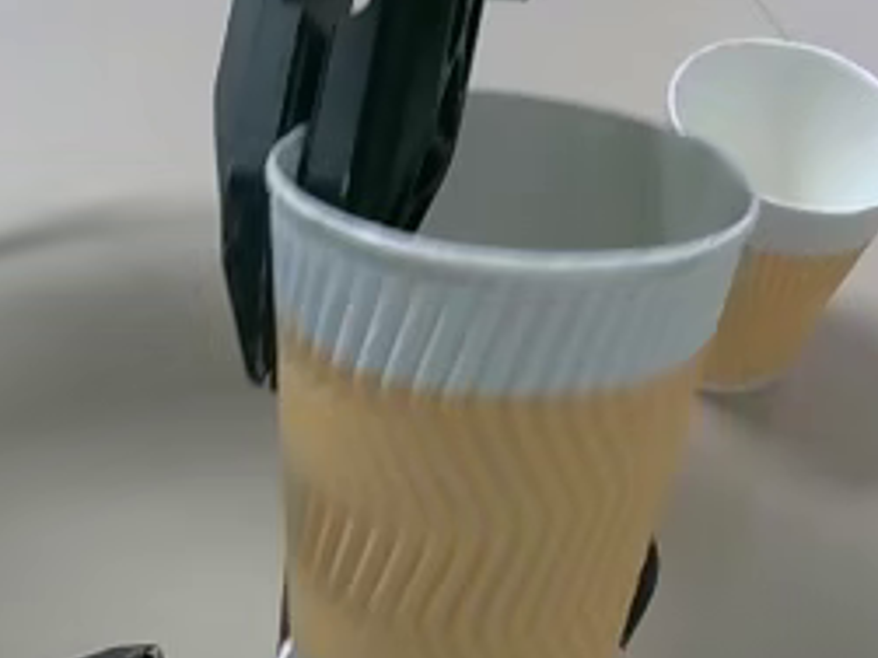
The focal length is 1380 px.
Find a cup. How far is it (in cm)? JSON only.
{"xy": [491, 369], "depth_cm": 17.1}
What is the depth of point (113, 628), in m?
0.36
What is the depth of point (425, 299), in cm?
16.7
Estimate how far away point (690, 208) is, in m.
0.21
